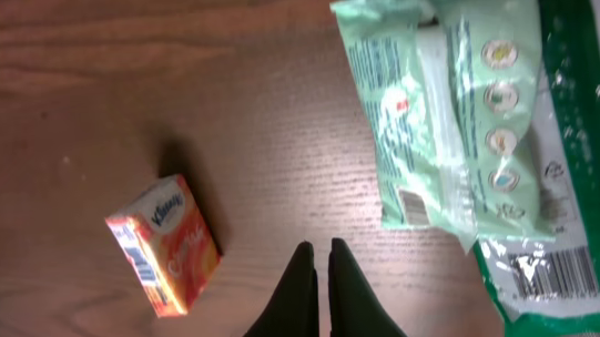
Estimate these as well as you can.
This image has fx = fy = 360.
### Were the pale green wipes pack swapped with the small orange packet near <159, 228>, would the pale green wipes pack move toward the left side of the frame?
yes

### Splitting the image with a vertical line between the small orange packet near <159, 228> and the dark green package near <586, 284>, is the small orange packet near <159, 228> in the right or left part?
left

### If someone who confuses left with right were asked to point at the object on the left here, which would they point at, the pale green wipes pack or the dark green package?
the dark green package

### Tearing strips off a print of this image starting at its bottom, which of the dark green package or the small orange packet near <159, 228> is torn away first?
the dark green package

